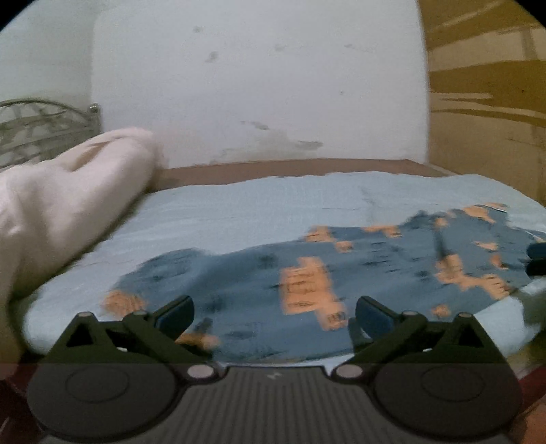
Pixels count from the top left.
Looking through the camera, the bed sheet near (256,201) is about 0.569 meters away.
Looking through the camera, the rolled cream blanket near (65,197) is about 0.342 meters away.
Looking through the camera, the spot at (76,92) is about 1.078 meters away.
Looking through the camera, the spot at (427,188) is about 0.570 meters away.
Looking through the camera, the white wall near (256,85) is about 1.384 meters away.
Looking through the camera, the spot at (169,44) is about 1.274 meters away.
